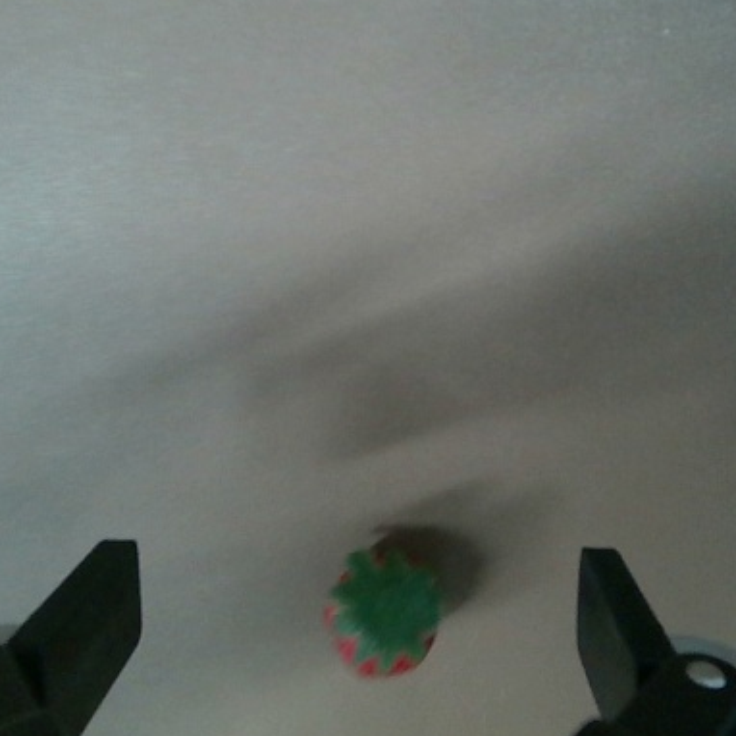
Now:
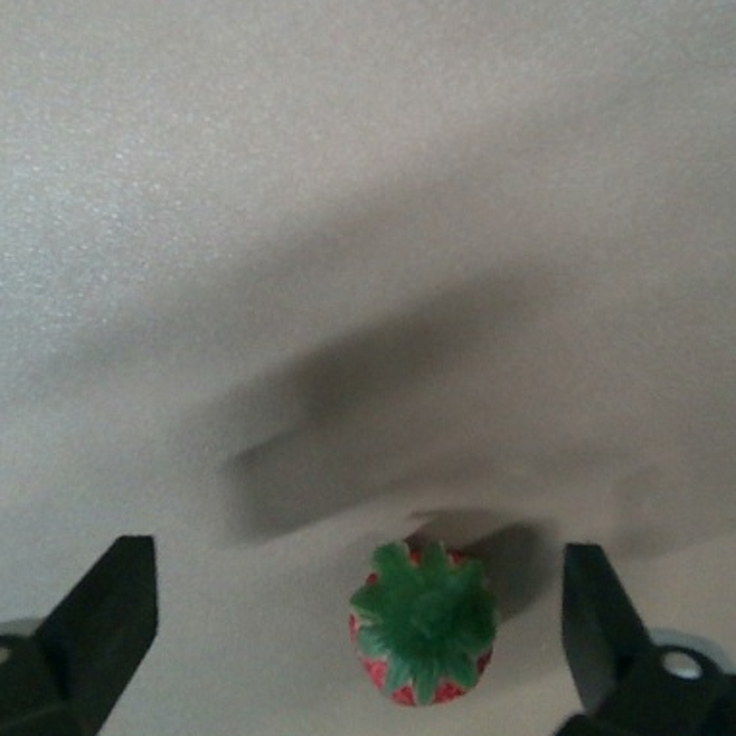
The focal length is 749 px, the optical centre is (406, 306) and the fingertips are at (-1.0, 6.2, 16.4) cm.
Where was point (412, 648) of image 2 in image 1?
[376, 632]
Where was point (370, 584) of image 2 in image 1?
[344, 581]
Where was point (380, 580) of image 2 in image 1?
[351, 578]
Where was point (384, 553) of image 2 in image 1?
[355, 557]
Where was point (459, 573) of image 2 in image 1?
[414, 573]
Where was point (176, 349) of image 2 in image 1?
[183, 380]
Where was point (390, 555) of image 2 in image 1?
[359, 559]
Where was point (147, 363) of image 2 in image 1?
[157, 388]
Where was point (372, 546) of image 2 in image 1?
[342, 552]
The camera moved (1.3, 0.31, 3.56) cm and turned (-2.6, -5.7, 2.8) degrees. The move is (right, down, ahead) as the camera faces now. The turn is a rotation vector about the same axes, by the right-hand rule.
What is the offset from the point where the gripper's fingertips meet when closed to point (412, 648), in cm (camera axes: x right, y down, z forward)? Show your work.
Same point in image 1: (376, 632)
Lens distortion: small
With the camera's turn undone = (376, 632) rotated by (2.6, 5.7, -2.8) degrees = (465, 592)
Parallax in y = 592 - 648 = -56 px
Pixels from centre = 592 - 306 = 286 px
Depth = (focal length · move down - pixels from centre · move ahead) / parallax = (749 · 0.31 - 286 · 3.56) / (-56) = (232.19 - 1018.16) / (-56) = -785.97 / (-56) = 14.0 cm
Right of the camera = (x - centre x) · depth / focal length = (412 - 406) · 14.0 / 749 = 0.1 cm
Down from the camera = (y - centre y) · depth / focal length = (648 - 306) · 14.0 / 749 = 6.4 cm
From the fingertips = (right, down, depth) - fingertips = (0.1, 6.4, 14.0) - (-1.0, 6.2, 16.4) = (1.1, 0.2, -2.4) cm
Between the fingers? yes
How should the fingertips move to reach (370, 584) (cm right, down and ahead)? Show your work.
Same point in image 1: (344, 581)
Lens distortion: small
With the camera's turn undone = (344, 581) rotated by (2.6, 5.7, -2.8) degrees = (431, 543)
Parallax in x = 431 - 370 = 61 px
Pixels from centre = 431 - 406 = 25 px
Depth = (focal length · move right - pixels from centre · move ahead) / parallax = (749 · 1.3 - 25 · 3.56) / 61 = (973.7 - 89) / 61 = 884.7 / 61 = 14.5 cm
Right of the camera = (x - centre x) · depth / focal length = (370 - 406) · 14.5 / 749 = -0.7 cm
Down from the camera = (y - centre y) · depth / focal length = (584 - 306) · 14.5 / 749 = 5.4 cm
From the fingertips = (right, down, depth) - fingertips = (-0.7, 5.4, 14.5) - (-1.0, 6.2, 16.4) = (0.3, -0.8, -1.9) cm
Between the fingers? yes
